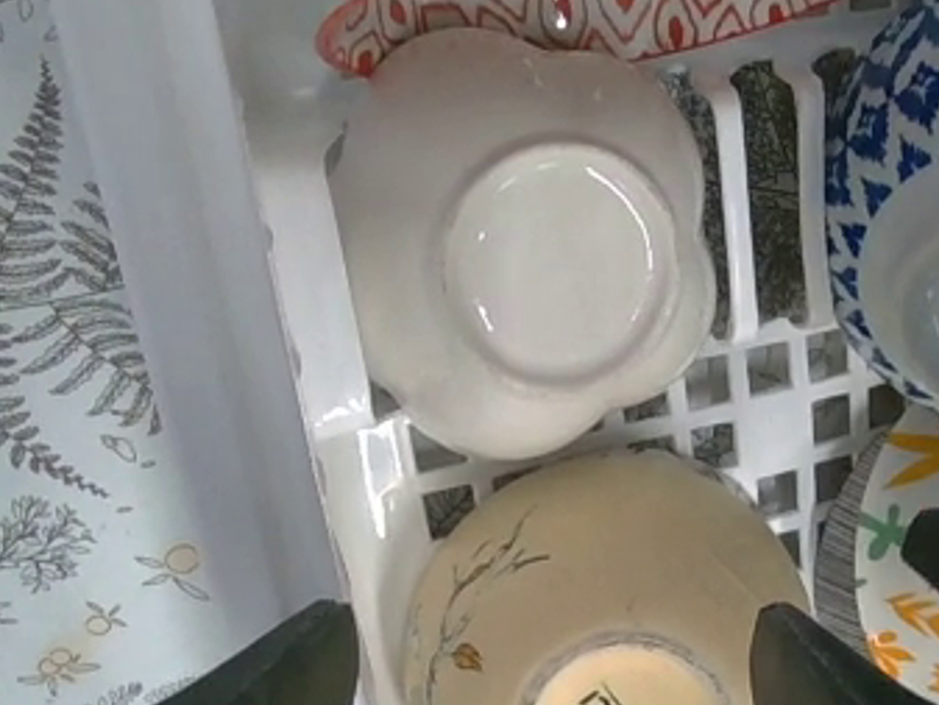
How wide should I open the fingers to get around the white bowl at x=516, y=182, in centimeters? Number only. 7.6
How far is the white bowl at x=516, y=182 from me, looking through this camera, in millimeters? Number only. 212
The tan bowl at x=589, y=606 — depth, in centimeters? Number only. 23.8
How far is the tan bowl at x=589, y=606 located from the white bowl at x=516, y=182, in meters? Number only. 0.091
